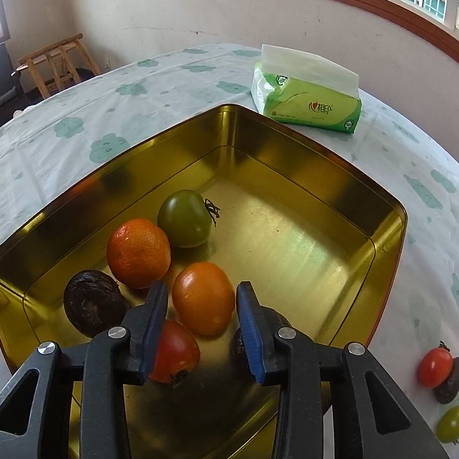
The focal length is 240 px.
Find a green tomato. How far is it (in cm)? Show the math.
Position in the image: (186, 219)
Edge pixels: (162, 203), (209, 237)
Size in pixels = sqrt((209 - 162)**2 + (237 - 203)**2) = 58 px
Real size ~ 3.6 cm
Depth = focal length * real size / size in pixels = 240 * 3.6 / 58 = 14.9 cm
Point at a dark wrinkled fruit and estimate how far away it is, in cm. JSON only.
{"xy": [93, 304], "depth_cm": 11.5}
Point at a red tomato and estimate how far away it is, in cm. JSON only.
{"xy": [178, 351], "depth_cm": 10.0}
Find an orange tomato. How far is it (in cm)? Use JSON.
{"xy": [203, 312], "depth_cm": 11.5}
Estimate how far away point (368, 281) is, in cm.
13.4
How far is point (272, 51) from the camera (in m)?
0.215
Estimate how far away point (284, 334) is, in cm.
7.5
